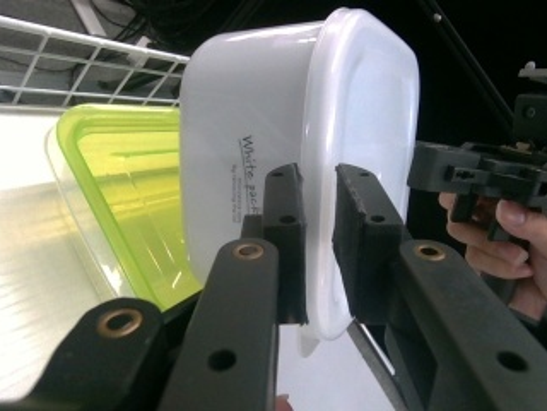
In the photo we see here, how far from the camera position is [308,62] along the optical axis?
12.7 centimetres

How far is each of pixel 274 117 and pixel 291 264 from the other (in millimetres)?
74

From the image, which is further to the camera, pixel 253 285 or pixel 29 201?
pixel 29 201

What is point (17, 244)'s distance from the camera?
16.7 centimetres

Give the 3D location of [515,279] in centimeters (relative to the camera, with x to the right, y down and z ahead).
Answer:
(17.2, 5.3, 25.4)

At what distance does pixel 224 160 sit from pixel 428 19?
41.60 inches

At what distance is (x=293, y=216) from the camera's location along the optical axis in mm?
84

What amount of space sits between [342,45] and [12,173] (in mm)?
164

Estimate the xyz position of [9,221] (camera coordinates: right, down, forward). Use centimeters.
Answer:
(-11.7, 0.7, 16.9)

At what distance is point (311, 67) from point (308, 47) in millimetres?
14

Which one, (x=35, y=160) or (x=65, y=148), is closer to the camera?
(x=65, y=148)

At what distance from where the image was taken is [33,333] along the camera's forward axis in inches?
6.04

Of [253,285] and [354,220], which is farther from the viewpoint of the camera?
[354,220]

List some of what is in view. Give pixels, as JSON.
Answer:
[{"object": "yellow-green container", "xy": [122, 194]}]

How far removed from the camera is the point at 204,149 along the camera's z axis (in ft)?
0.562

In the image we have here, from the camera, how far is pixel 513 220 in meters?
0.213

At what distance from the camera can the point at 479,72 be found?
952 mm

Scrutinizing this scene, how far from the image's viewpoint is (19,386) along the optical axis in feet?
0.465
